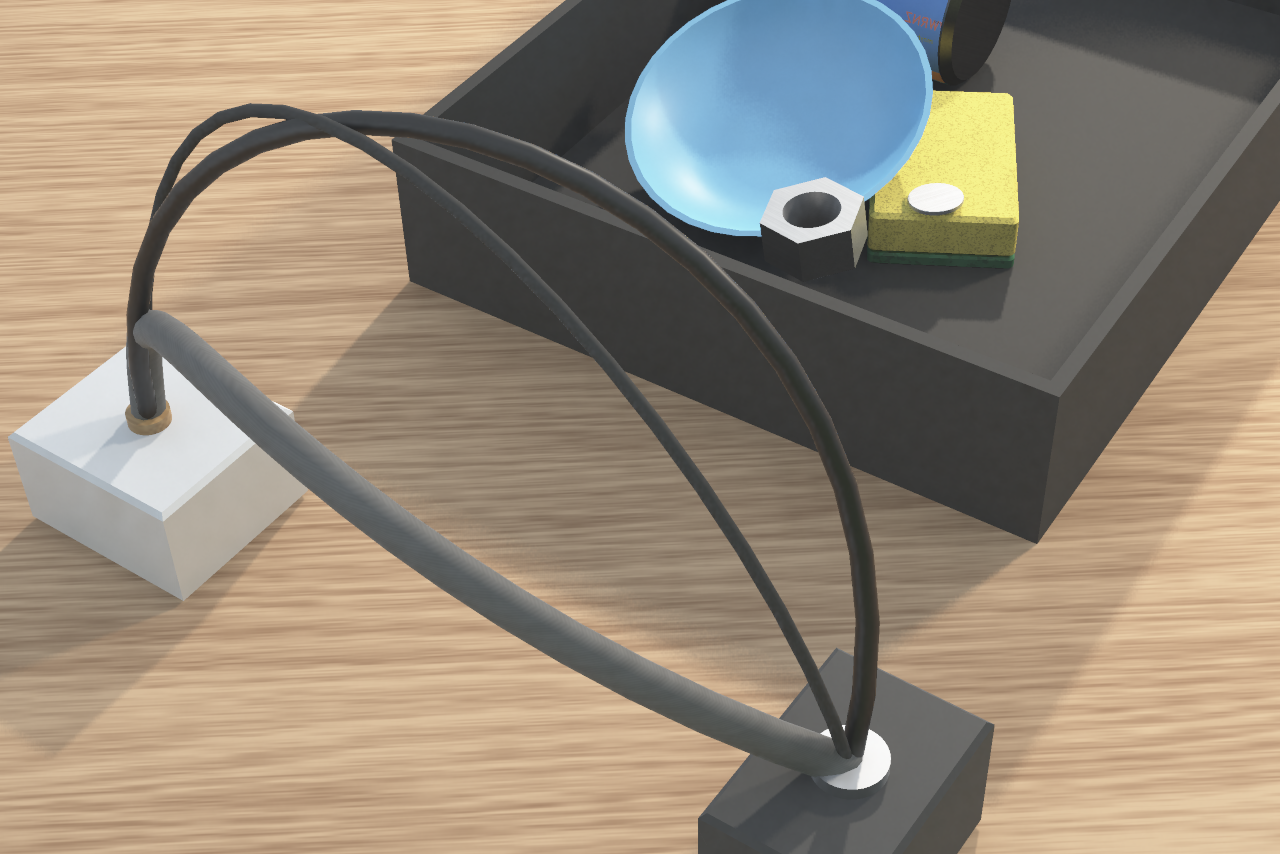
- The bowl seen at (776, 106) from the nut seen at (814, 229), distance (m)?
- 0.123 metres
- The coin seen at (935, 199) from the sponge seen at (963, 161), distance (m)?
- 0.036 metres
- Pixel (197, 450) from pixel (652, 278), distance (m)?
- 0.188 metres
